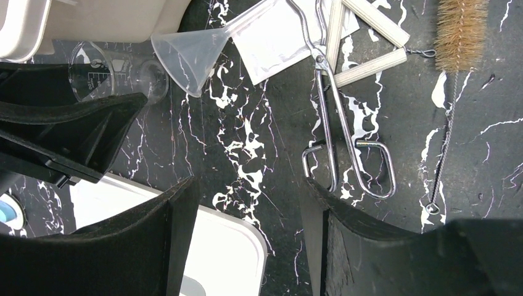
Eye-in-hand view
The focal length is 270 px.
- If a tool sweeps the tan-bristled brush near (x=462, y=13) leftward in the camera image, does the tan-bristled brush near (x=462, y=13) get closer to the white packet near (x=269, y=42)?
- yes
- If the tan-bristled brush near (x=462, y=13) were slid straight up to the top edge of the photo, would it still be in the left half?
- no
